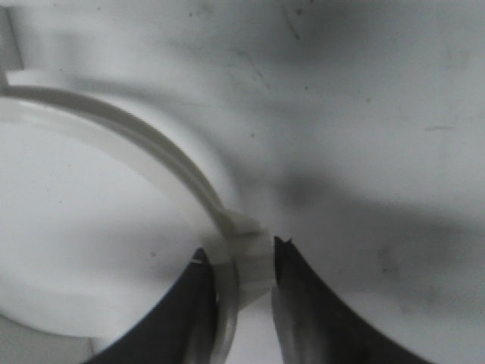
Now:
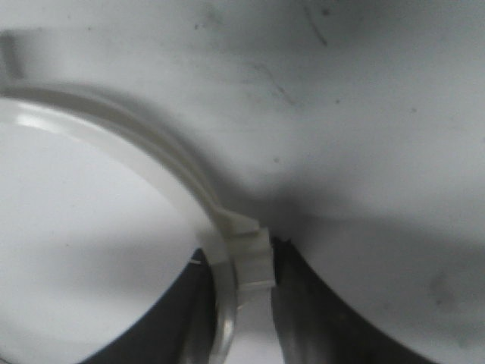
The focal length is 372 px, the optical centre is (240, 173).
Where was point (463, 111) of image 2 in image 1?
[408, 103]
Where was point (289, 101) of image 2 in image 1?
[266, 84]
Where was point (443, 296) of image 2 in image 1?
[389, 265]
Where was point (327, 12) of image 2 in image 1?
[301, 12]
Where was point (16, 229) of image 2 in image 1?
[12, 185]
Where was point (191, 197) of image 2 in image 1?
moved
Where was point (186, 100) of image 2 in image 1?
[178, 77]
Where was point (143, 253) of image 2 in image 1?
[128, 214]
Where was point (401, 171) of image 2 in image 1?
[356, 151]
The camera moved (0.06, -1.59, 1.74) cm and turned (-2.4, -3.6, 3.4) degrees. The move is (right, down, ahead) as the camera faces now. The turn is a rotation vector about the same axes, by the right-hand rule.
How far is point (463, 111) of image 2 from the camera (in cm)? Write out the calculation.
Same point in image 1: (408, 103)
Lens distortion: small
With the camera's turn undone = (408, 103) rotated by (2.4, 3.6, -3.4) degrees = (434, 73)
Disparity in y = 73 - 111 = -38 px
Pixels from centre = 73 - 173 = -100 px
Depth = (focal length * move down - pixels from centre * move ahead) / disparity = (372 * (-1.59) - (-100) * 1.74) / (-38) = (-591.48 - (-174)) / (-38) = -417.48 / (-38) = 11.0 cm
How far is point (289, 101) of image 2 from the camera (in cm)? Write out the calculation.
Same point in image 1: (266, 84)
Lens distortion: small
With the camera's turn undone = (266, 84) rotated by (2.4, 3.6, -3.4) degrees = (284, 65)
Disparity in y = 65 - 101 = -36 px
Pixels from centre = 65 - 173 = -108 px
Depth = (focal length * move down - pixels from centre * move ahead) / disparity = (372 * (-1.59) - (-108) * 1.74) / (-36) = (-591.48 - (-187.92)) / (-36) = -403.56 / (-36) = 11.2 cm
